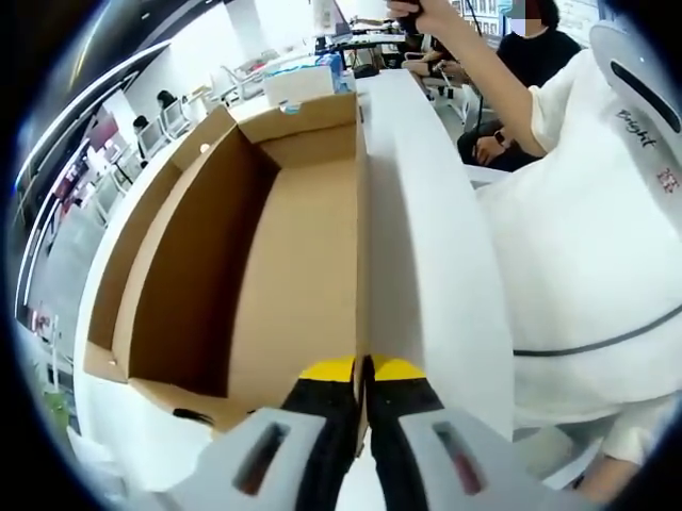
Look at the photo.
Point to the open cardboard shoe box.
(288,245)
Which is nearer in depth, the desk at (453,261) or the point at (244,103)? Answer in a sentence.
Of the two, the desk at (453,261) and the point at (244,103), the one nearest the camera is the desk at (453,261).
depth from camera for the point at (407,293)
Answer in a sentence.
The distance from the camera to the point at (407,293) is 0.175 m.
